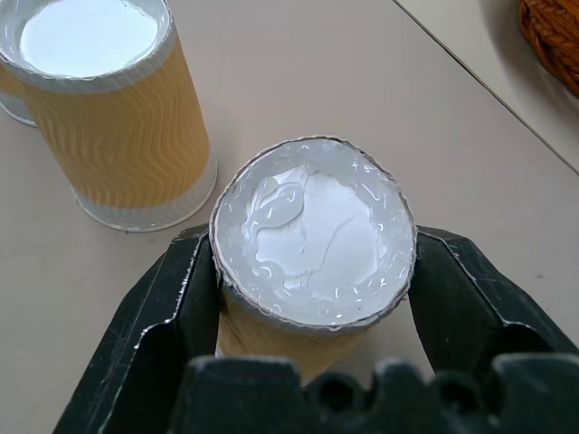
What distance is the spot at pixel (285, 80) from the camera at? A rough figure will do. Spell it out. twenty-three centimetres
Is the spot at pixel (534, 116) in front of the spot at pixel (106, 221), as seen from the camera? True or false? false
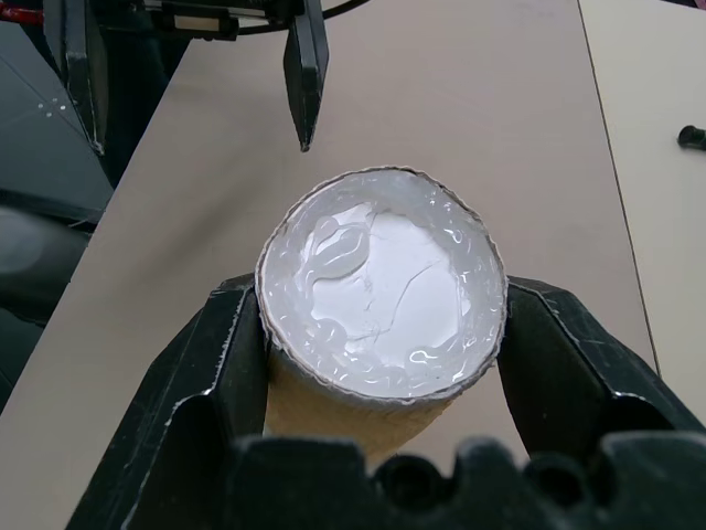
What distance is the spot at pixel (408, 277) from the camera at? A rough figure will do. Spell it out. nine centimetres
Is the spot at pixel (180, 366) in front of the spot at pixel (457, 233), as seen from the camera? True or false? true
